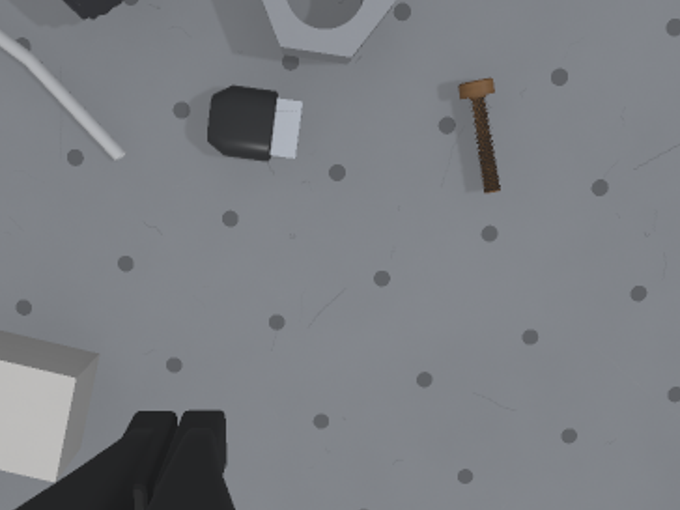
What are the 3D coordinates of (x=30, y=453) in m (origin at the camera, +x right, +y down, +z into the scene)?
(-0.103, 0.066, 0.219)

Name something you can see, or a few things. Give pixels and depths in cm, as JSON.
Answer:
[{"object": "block", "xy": [21, 404], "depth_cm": 21.6}, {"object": "plug", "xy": [253, 124], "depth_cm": 21.5}, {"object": "bolt", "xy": [482, 129], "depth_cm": 22.5}]

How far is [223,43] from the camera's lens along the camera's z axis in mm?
223

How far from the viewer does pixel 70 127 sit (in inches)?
8.88

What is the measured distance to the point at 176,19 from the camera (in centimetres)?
22.1

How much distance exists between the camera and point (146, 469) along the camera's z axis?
0.094 meters

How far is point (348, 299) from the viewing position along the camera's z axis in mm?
240

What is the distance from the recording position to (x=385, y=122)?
230mm

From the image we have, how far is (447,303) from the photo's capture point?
0.242 meters

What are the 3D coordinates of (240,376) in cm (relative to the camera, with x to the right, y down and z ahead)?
(-3.7, 4.4, 24.3)

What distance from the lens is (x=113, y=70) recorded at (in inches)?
8.77
